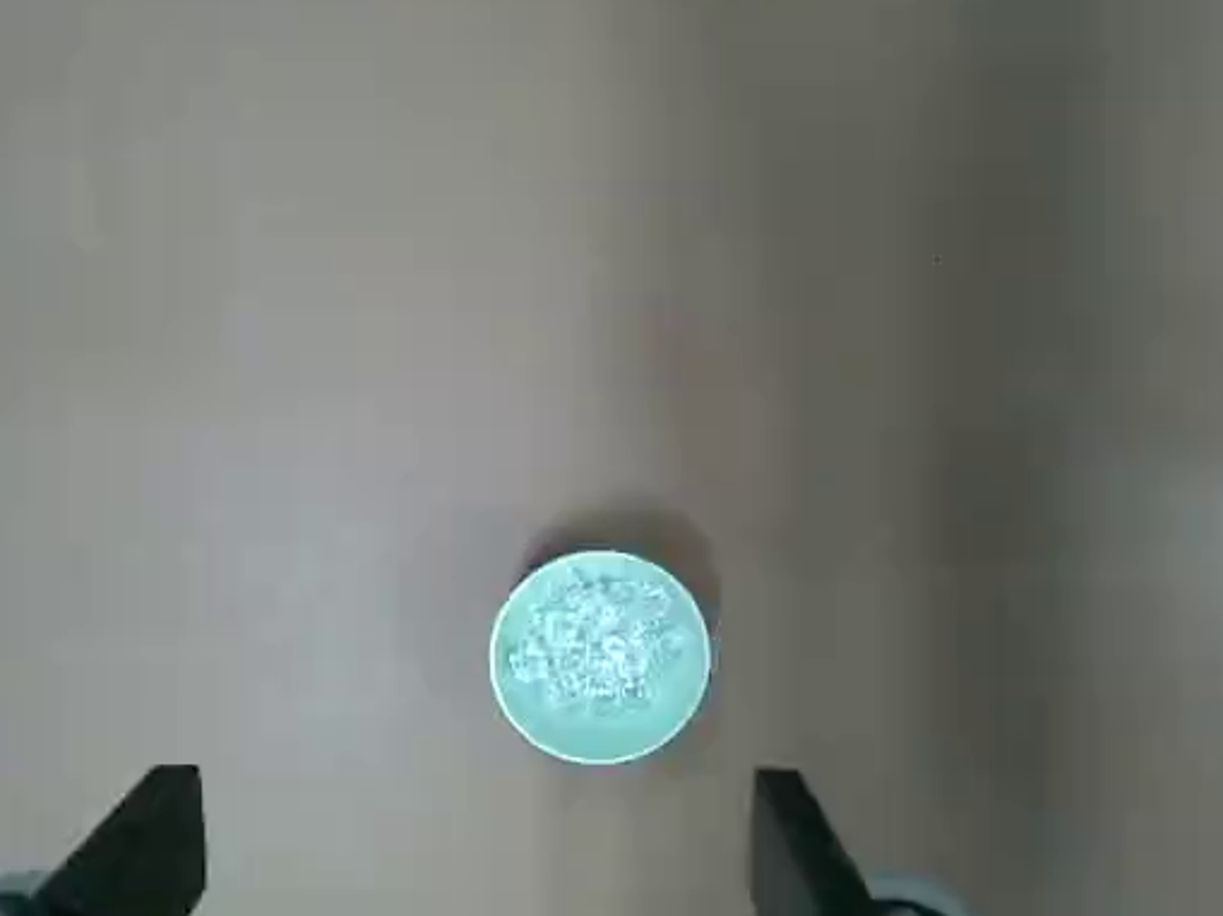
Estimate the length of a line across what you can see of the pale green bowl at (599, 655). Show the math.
Physical size ≈ 13.6 cm
Edges: (600, 551), (600, 763)
Apparent size = 763 − 551 = 212 px
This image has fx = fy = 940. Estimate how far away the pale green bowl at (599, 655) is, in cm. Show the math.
Depth = focal length × physical size ÷ apparent size = 940 × 13.6 ÷ 212 = 60.3 cm
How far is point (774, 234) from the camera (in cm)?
59.4
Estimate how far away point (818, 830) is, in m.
0.119
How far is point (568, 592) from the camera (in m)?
0.599
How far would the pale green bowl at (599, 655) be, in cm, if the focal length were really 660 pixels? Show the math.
Depth = focal length × physical size ÷ apparent size = 660 × 13.6 ÷ 212 = 42.3 cm
